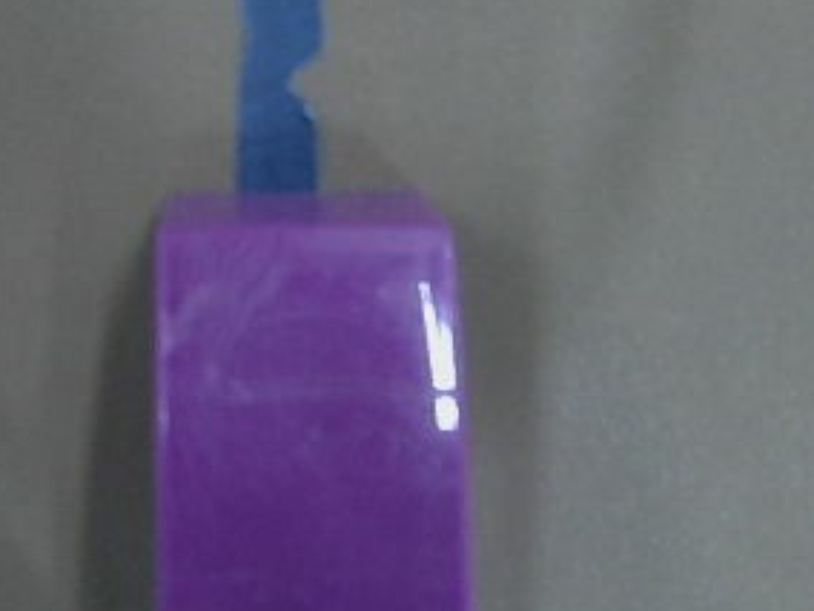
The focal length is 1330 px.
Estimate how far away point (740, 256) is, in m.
0.159
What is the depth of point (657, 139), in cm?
15.8
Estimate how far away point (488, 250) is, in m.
0.160
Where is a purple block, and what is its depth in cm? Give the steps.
Location: (310, 428)
Edge pixels: (159, 501), (468, 501)
Size in the image = 468 − 159 = 309 px
Real size ≈ 3.0 cm
Distance from the camera = focal length × real size ÷ size in the image = 1330 × 3.0 ÷ 309 = 12.9 cm
